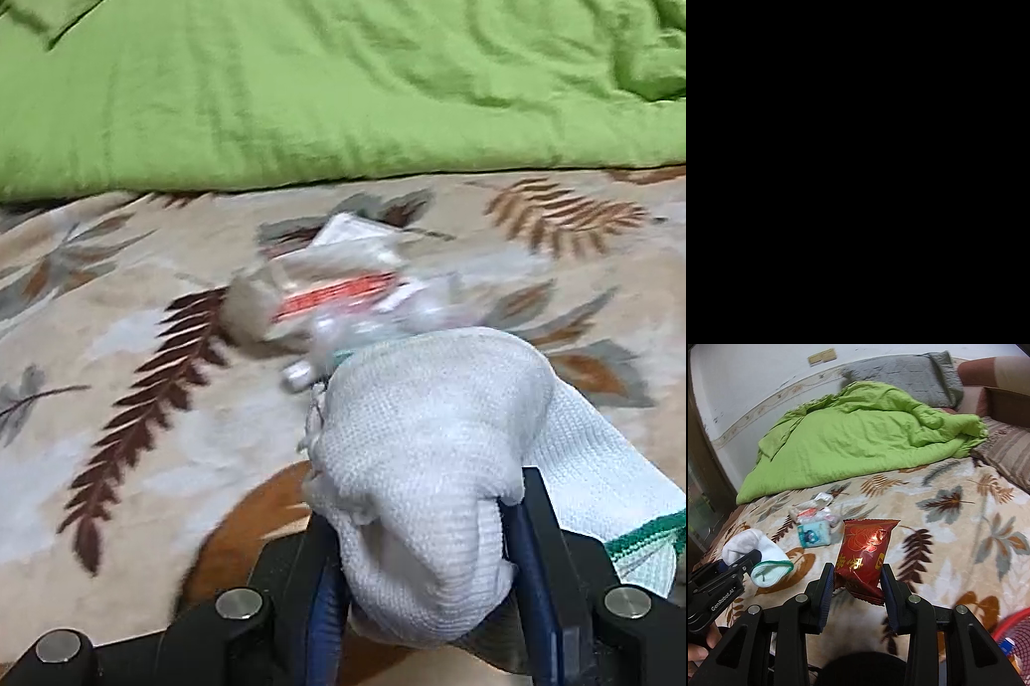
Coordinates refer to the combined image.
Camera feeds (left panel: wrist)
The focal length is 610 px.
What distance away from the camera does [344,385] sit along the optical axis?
0.345ft

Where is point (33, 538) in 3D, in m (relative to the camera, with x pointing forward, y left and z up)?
(0.266, 0.157, -0.096)

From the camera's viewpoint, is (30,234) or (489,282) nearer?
(489,282)

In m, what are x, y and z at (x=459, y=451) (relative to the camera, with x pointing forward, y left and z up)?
(0.086, -0.017, -0.016)

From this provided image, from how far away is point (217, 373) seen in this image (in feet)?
1.191

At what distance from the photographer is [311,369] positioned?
344 millimetres

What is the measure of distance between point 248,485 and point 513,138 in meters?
0.423

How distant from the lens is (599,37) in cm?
61.5

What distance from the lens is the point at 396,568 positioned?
0.261 ft

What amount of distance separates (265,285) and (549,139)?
356 millimetres

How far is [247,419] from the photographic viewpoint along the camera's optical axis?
0.331 m

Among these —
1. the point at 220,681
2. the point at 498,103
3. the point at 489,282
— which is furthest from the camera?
the point at 498,103

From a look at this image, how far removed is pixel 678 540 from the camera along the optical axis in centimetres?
12.4

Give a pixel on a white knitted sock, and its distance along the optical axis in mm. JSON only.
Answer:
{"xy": [438, 453], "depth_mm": 85}

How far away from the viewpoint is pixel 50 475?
29.9cm

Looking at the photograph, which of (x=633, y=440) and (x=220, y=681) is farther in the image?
(x=633, y=440)

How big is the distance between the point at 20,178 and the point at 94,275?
0.646ft

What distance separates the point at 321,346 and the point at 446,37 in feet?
1.455
